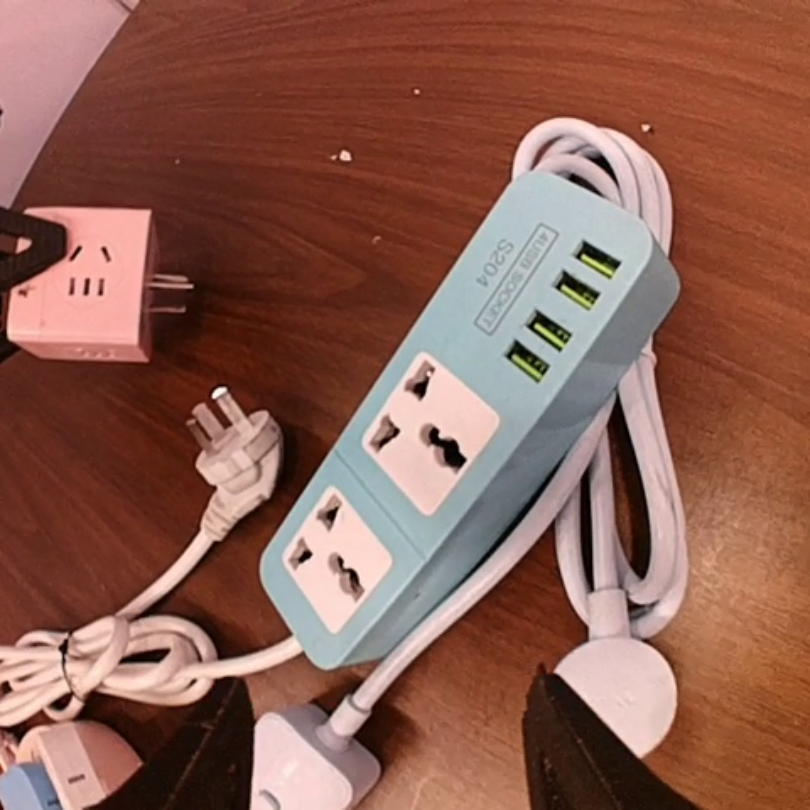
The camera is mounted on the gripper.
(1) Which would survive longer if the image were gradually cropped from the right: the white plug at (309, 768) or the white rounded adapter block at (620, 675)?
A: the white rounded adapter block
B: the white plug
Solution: B
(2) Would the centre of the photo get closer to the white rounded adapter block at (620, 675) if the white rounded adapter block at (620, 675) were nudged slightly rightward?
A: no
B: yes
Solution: A
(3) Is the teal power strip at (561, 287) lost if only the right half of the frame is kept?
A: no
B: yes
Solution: A
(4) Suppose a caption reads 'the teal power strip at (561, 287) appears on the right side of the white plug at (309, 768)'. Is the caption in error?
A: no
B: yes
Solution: A
